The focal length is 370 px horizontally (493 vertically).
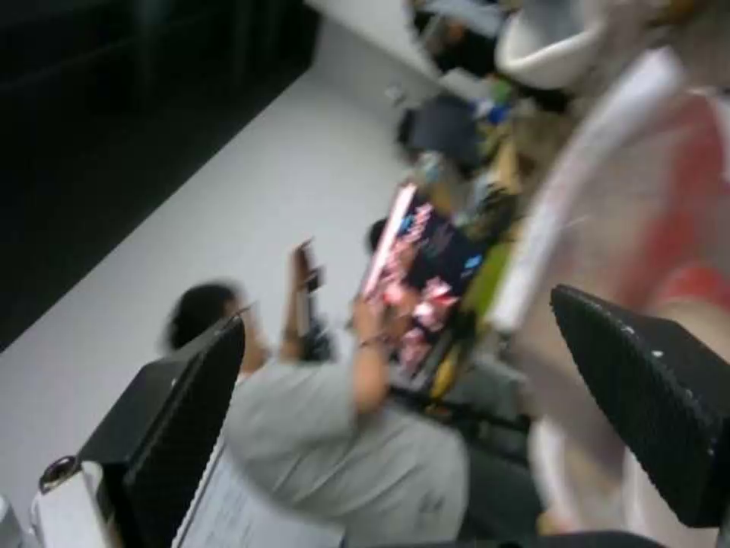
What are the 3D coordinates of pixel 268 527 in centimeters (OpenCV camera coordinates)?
(-57.6, 108.6, 214.9)

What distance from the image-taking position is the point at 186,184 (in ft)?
11.720

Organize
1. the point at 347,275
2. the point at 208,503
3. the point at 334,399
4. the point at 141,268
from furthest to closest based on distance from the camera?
the point at 347,275 > the point at 141,268 > the point at 208,503 > the point at 334,399

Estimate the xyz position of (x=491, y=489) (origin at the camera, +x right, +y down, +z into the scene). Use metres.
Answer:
(0.300, 0.377, 0.885)

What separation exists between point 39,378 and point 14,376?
127 mm

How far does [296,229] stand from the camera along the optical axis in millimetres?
3759

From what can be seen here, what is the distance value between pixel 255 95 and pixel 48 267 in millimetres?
2455

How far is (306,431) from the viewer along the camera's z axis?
86.4 cm

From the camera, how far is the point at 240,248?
11.227 feet

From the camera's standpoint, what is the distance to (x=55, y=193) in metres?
2.744

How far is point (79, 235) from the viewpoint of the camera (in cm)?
281.6

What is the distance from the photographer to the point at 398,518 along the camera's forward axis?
88.5 centimetres

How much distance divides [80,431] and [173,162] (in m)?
1.958

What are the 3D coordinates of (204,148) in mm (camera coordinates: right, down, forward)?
(-1644, -994, 3718)

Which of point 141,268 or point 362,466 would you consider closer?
point 362,466

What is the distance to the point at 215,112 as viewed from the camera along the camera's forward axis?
3951 millimetres

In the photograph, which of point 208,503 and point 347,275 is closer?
point 208,503

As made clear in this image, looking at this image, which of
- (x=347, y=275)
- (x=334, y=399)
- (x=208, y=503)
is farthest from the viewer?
(x=347, y=275)

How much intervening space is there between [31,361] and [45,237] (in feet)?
2.324

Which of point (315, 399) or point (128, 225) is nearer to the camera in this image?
point (315, 399)

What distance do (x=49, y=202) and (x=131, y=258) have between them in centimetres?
59.5

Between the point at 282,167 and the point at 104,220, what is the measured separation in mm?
1781

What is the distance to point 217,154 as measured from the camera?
12.788ft
